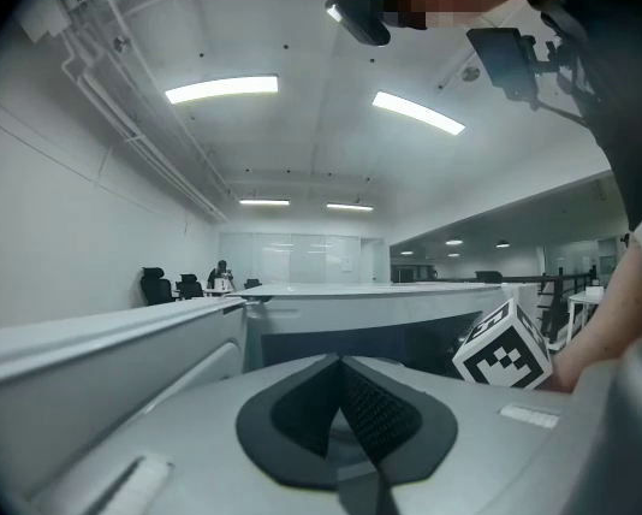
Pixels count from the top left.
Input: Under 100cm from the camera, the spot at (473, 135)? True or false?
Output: False.
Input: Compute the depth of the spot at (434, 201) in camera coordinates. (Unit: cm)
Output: The camera is 390cm from the spot at (434, 201).
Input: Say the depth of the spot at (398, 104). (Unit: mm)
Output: About 1556mm from the camera.
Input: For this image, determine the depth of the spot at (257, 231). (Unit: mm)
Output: 5720mm.
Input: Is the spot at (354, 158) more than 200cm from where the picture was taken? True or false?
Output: True.
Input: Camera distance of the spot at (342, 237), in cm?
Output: The depth is 599cm.
